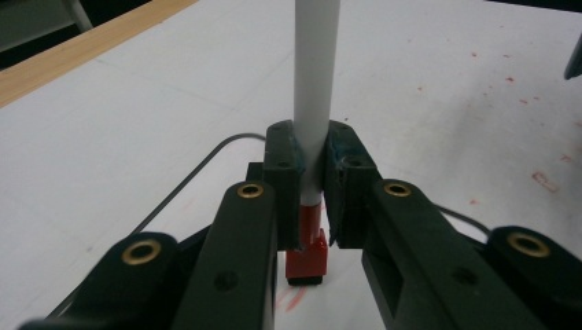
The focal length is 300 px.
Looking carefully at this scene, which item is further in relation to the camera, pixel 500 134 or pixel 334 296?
pixel 500 134

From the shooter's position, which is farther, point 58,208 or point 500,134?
point 500,134

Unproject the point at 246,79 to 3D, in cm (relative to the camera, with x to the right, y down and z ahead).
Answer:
(-3.6, -6.9, 23.8)

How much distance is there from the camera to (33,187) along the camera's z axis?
16.9 cm

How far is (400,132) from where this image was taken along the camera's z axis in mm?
195

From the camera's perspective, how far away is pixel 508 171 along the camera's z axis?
0.17 meters

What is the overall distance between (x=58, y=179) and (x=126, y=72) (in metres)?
0.11

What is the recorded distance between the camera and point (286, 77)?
0.781 feet

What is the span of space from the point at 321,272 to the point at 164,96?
7.01 inches

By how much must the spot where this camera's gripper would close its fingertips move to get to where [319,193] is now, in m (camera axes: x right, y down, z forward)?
(0.004, 0.014, -0.012)

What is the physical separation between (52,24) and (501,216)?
66.76 inches

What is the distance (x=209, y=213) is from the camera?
0.15m

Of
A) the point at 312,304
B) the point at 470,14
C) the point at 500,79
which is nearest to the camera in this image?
the point at 312,304

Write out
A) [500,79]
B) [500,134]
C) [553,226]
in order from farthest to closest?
[500,79] > [500,134] > [553,226]

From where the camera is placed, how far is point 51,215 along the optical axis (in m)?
0.16

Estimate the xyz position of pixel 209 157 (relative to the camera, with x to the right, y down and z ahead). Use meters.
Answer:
(-0.049, -0.005, 0.177)

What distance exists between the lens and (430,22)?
299mm

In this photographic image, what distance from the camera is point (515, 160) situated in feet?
0.58

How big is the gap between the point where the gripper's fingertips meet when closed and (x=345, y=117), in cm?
10.6

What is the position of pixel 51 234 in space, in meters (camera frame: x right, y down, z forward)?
(-0.122, 0.035, 0.150)

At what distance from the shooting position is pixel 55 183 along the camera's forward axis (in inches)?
6.74

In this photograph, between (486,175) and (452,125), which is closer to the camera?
(486,175)

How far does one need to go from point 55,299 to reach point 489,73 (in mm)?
313

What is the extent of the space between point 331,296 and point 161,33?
288 mm

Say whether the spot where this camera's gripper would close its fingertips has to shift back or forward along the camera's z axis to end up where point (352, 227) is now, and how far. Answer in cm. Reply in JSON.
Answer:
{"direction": "back", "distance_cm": 3.3}

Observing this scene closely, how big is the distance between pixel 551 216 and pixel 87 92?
0.31m

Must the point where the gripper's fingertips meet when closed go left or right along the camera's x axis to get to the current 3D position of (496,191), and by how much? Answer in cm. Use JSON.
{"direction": "right", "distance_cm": 10.8}
